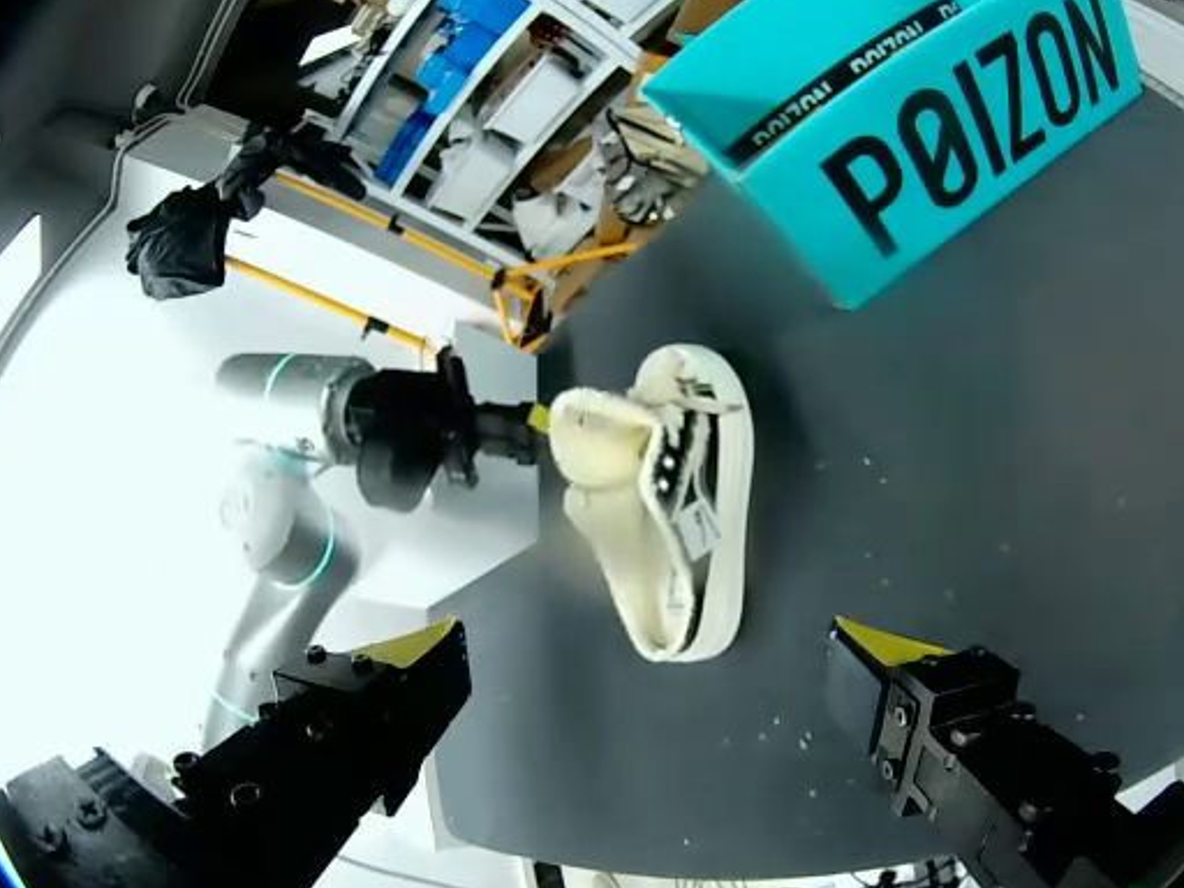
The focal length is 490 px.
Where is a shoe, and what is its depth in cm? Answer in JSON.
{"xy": [669, 512], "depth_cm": 32.7}
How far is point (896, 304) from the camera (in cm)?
31.9
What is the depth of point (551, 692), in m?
0.466
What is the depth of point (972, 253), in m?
0.279
